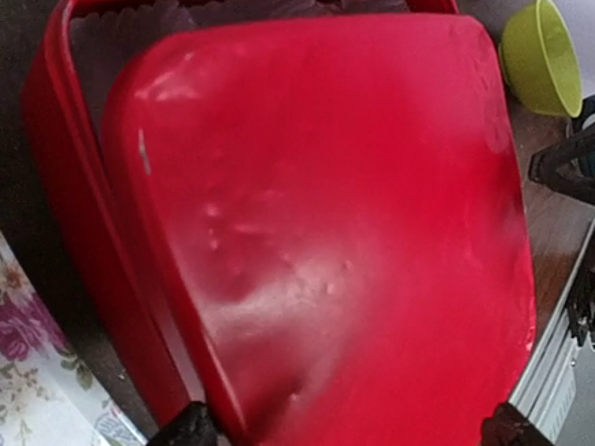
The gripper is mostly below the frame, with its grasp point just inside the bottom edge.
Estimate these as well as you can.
What's the left-right and up-down distance between where the gripper is pointing and the box seen at (67,108)? Reply in plain English. Answer: Move 0.062 meters left and 0.067 meters up.
